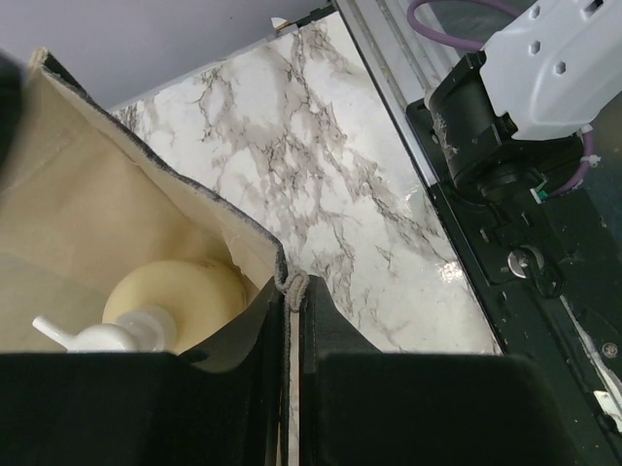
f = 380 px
The spot at pixel (454,329) is how far from the camera, in centimeters? A rough figure will do.
Answer: 34 centimeters.
Can you measure the spot at pixel (40,169) to the spot at pixel (463,131), in centimeters? A rough figure will do.
Answer: 24 centimeters.
What's the distance to the spot at pixel (141,16) from the camera position, in centimeters? A rough figure will do.
Answer: 42 centimeters.
Can you tell how far the spot at pixel (40,169) is from the camera, in centimeters? A rough figure will do.
Answer: 17 centimeters.
Please report the distance between the lens and the spot at pixel (463,131). (Unit: centimeters) A rough figure will do.
Answer: 25 centimeters.
Give the depth of the spot at pixel (124,266) relative to the camera. (Unit: centimeters) A rough figure will do.
Answer: 28 centimeters.
